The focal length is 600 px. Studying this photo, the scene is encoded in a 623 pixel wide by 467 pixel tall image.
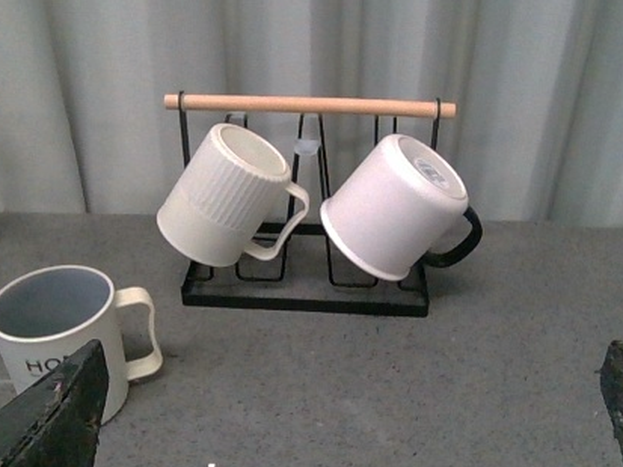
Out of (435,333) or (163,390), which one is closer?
(163,390)

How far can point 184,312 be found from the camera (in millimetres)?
545

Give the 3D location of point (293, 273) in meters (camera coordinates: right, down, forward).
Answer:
(-0.018, 0.039, 0.594)

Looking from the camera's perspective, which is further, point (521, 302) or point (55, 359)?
point (521, 302)

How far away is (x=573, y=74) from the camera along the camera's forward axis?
63.3 cm

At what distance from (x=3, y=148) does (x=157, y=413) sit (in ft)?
1.234

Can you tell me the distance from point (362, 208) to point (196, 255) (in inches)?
5.63

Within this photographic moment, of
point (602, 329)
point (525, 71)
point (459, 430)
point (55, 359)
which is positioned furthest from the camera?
point (525, 71)

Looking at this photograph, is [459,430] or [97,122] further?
[97,122]

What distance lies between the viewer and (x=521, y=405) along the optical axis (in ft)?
1.510

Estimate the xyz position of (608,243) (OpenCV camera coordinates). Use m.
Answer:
(0.326, 0.011, 0.668)

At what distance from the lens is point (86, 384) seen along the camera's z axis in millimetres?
89

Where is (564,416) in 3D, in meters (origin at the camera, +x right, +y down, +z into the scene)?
(0.188, 0.136, 0.451)

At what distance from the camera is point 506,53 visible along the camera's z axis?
0.630m

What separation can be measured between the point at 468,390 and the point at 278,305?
0.592 feet

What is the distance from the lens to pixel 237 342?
0.513 m

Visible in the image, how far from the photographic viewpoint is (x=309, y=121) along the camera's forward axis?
1.781 feet

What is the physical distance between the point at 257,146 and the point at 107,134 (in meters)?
0.246

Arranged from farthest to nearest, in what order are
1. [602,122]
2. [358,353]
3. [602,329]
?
[602,122], [602,329], [358,353]

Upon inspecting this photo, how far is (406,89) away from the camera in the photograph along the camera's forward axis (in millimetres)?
630

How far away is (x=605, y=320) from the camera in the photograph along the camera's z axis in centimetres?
54.9

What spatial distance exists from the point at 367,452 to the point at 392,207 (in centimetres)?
17.8

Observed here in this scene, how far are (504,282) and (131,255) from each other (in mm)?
379
